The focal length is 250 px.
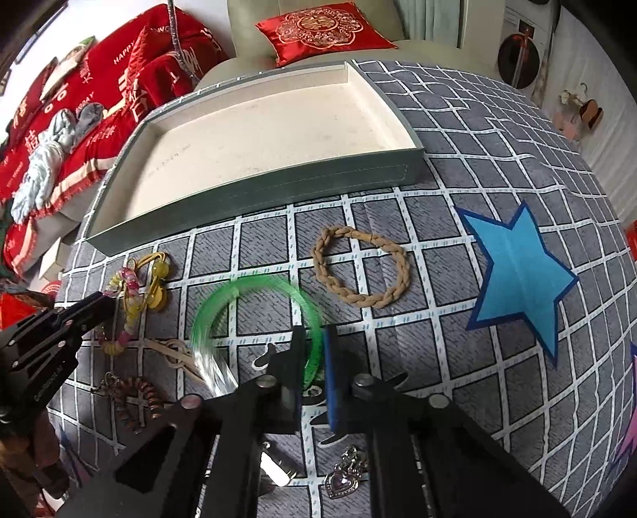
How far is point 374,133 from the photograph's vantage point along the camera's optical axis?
193 mm

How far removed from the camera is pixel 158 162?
22.7cm

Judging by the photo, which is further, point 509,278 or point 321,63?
point 321,63

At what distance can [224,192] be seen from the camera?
0.146 metres

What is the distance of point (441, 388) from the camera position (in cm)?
10.8

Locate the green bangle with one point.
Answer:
[255, 287]

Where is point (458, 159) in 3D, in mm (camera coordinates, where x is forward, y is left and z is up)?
(172, -130, 100)

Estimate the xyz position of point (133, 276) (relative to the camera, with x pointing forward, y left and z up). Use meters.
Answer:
(0.153, 0.137, -0.003)

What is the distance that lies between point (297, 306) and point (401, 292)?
5.9 cm

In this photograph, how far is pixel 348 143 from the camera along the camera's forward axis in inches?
7.45

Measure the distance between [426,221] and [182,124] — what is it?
327 mm

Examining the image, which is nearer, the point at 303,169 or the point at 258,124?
the point at 303,169

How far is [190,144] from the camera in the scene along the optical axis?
0.228 m

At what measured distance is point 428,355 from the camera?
0.117m

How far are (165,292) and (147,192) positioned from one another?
131 millimetres

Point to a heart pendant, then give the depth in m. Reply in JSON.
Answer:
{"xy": [342, 478], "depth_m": 0.095}

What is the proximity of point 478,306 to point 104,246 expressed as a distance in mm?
298

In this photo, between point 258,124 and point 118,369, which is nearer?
point 118,369

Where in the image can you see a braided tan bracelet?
(360, 271)

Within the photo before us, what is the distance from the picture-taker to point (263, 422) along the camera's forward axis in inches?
2.57
